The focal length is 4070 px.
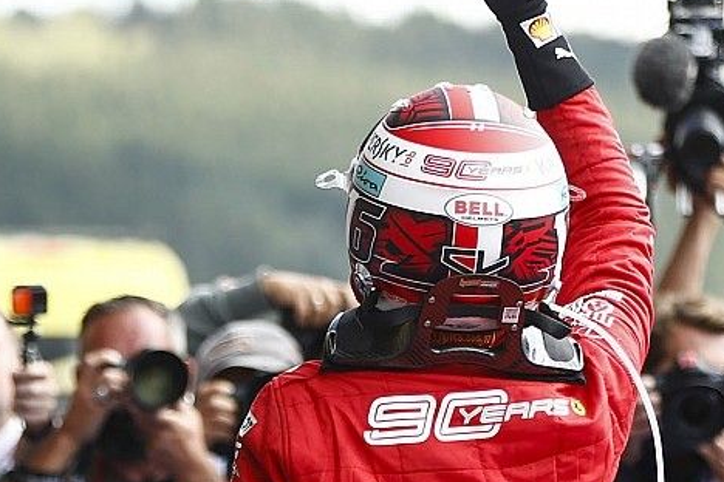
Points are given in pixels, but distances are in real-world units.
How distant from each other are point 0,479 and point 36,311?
0.82 metres

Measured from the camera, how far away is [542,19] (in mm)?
5106

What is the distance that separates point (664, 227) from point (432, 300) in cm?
1538

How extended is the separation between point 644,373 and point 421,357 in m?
4.24

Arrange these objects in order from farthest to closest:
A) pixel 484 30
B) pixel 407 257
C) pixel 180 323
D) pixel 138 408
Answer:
pixel 484 30, pixel 180 323, pixel 138 408, pixel 407 257

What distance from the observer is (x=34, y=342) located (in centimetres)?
817

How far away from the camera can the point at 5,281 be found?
18.7 metres

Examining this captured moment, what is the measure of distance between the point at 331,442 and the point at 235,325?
4415 millimetres

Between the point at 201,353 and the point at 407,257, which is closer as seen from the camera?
the point at 407,257

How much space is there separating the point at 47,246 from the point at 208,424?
11.8 meters

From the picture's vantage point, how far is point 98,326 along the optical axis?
8479mm

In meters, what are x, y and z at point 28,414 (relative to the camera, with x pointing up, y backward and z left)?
(-0.34, -8.03, 0.66)

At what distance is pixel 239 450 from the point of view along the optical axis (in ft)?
14.6

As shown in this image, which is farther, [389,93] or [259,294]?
[389,93]

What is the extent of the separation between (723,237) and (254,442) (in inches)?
655

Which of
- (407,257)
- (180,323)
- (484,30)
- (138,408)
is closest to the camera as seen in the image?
(407,257)

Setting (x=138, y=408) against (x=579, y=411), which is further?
(x=138, y=408)

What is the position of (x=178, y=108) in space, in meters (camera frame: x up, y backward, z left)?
(0.69, -21.19, 0.95)

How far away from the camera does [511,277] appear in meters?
4.44

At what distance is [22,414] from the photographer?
8.06 m

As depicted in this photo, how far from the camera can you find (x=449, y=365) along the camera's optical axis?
4470 mm

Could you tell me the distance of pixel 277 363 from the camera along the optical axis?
27.3ft

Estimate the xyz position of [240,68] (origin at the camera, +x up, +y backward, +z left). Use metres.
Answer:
(0.88, -20.87, 0.62)
